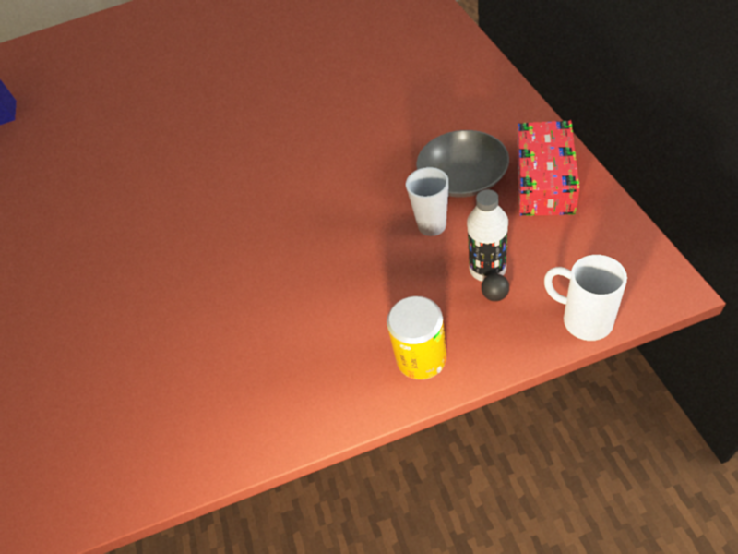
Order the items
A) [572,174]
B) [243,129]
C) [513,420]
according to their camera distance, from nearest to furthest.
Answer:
[572,174]
[243,129]
[513,420]

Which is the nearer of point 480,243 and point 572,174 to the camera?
point 480,243

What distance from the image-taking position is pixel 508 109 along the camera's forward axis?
3.920 ft

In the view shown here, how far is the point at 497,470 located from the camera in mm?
1700

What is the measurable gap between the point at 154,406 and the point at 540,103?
2.909 feet

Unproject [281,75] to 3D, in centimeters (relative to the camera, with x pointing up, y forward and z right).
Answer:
(45.7, 138.6, -19.8)

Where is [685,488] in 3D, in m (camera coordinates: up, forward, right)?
(-0.553, 1.595, 0.827)

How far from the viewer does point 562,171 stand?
99.1 centimetres

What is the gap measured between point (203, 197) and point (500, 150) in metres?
0.566

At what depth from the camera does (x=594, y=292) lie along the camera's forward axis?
885mm

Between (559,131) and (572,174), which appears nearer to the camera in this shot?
(572,174)

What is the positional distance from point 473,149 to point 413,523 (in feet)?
3.436

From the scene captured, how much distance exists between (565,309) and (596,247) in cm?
15.2

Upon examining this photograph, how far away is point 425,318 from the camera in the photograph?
0.806 m

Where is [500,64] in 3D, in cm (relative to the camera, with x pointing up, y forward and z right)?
(44.7, 128.5, 27.6)

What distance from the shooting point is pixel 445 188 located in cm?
95.1

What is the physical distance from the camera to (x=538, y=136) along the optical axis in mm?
1049

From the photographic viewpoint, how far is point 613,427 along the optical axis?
172.0 cm

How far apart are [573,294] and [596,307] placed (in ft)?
0.113

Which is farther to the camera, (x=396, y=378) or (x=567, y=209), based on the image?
(x=567, y=209)

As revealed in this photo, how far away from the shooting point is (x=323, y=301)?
986 millimetres

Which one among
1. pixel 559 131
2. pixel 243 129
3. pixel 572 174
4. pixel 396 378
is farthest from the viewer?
pixel 243 129

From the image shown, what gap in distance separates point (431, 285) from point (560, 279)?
19.8cm
